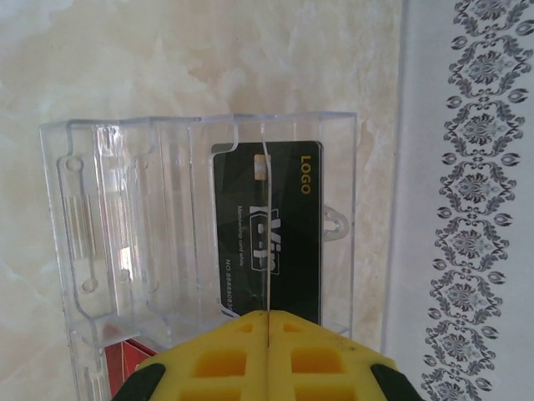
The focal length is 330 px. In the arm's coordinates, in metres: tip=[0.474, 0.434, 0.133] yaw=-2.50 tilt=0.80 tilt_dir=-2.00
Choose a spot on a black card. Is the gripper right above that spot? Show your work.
Black card: at (239, 170)
Where the gripper would land: (125, 254)
Offset right in the image: about 0.026 m
Offset up in the image: about 0.045 m
Image right, in the arm's axes = (cos(yaw), sin(yaw)) = (cos(-2.50), sin(-2.50)) = (-0.801, -0.598)
Image up, in the arm's axes = (-sin(yaw), cos(yaw)) = (0.598, -0.801)
Move = offset right * image right + offset up * image up = 0.026 * (-0.801, -0.598) + 0.045 * (0.598, -0.801) = (0.006, -0.052) m
Goal = tip + move = (0.474, 0.434) + (0.006, -0.052) = (0.480, 0.382) m
Distance to move = sqrt(0.006^2 + (-0.052)^2) = 0.052 m
Lined up (within 0.02 m)? 0.052 >= 0.02, so no
